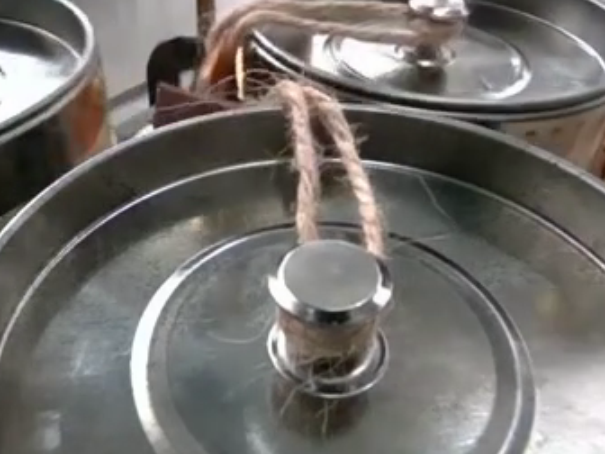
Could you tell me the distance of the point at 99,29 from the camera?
9.598 feet

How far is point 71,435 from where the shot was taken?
70 mm

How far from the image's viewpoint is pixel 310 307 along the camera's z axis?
6.8 cm

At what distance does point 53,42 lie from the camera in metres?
0.118

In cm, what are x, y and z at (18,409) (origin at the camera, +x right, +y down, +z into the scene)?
(-3.5, 2.2, 6.8)

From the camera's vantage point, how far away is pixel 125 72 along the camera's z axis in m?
2.568

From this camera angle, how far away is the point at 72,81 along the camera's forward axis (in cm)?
10.4

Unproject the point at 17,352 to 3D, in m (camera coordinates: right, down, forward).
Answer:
(-0.039, 0.017, 0.076)

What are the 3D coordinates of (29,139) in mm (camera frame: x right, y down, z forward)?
(-46, -15, 95)

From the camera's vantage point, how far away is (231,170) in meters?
0.113

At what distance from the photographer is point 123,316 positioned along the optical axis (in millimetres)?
85

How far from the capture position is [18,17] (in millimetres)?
123
